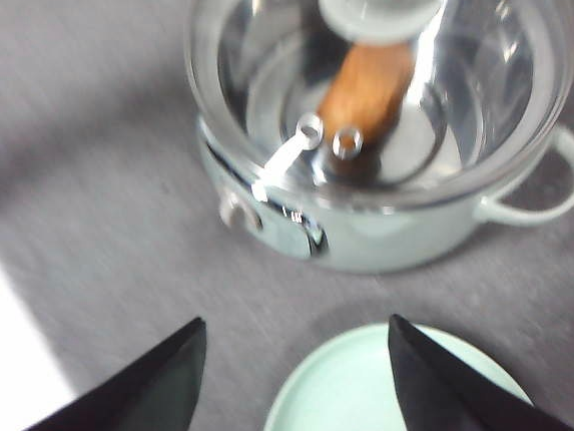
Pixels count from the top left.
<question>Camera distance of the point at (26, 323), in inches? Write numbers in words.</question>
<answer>fifteen inches</answer>
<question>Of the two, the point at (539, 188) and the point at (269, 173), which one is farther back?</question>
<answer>the point at (539, 188)</answer>
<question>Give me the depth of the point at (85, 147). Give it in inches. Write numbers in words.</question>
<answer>seventeen inches</answer>
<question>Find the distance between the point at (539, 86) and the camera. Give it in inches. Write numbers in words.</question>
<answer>eleven inches</answer>
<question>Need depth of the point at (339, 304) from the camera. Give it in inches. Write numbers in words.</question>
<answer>fourteen inches</answer>
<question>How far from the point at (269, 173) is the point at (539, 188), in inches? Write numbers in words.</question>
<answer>ten inches</answer>
